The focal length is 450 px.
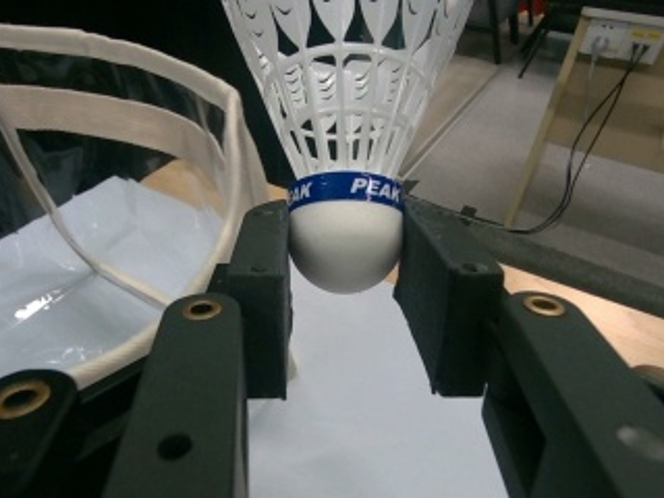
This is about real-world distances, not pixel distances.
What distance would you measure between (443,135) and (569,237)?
0.821 meters

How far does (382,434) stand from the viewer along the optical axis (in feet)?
0.942

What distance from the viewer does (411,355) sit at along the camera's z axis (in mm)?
334

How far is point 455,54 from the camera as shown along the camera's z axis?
121.76 inches

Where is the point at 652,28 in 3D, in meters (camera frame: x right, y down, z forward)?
(0.772, -0.534, 1.114)

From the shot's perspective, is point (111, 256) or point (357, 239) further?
point (111, 256)

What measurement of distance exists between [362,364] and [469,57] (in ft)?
10.472

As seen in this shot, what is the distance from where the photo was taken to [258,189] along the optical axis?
0.667ft

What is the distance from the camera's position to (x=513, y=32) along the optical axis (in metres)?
3.252

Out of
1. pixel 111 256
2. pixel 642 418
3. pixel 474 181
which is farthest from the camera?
pixel 474 181

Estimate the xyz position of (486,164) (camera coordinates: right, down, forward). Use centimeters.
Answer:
(66.9, -36.5, 198.5)

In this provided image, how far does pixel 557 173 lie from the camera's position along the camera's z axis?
6.175 ft

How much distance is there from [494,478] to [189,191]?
396 mm

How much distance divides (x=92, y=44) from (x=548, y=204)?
1.767 metres

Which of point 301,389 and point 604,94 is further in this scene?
point 604,94

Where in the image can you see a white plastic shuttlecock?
(347, 156)

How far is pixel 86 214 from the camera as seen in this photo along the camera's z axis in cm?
44.5

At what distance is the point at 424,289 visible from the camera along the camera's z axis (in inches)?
3.56
